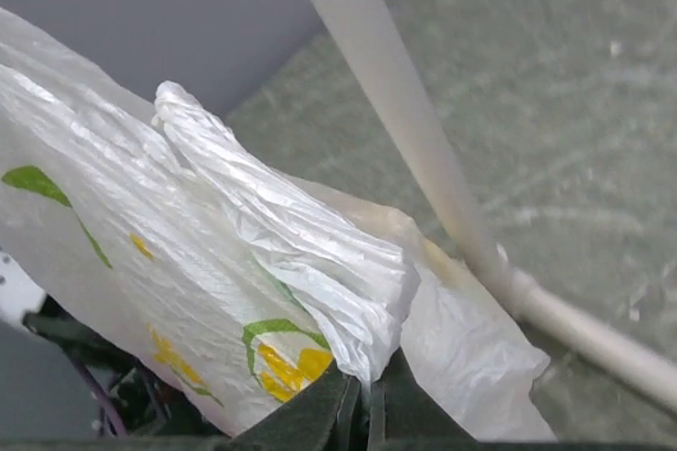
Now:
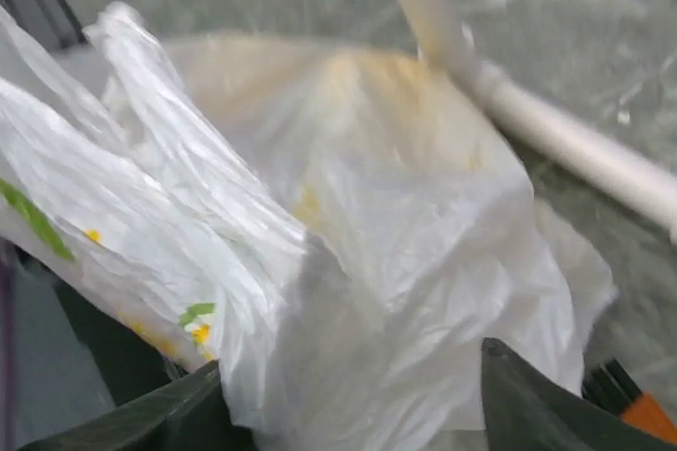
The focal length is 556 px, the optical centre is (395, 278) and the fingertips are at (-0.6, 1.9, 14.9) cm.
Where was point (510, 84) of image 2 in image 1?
[538, 288]
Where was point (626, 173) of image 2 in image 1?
[640, 362]
